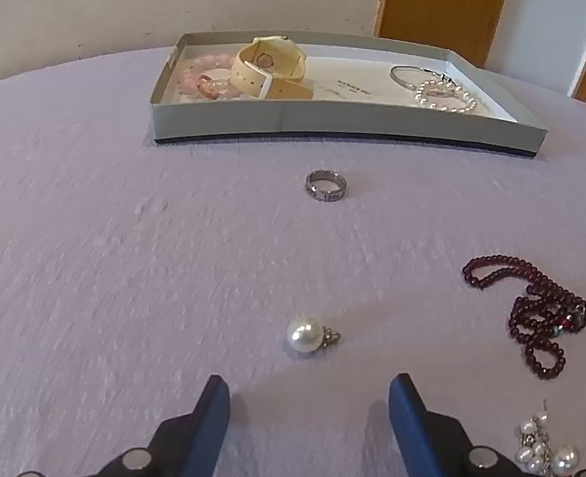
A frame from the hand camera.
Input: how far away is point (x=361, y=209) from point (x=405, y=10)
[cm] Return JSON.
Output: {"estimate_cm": 35.4}
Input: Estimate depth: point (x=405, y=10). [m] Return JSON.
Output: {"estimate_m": 0.407}
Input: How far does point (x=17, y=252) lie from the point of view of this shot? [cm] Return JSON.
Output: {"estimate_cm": 16.5}
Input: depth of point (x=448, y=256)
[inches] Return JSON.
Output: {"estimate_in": 7.2}
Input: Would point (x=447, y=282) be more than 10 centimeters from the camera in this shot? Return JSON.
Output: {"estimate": true}
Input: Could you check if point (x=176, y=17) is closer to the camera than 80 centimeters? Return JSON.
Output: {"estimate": true}
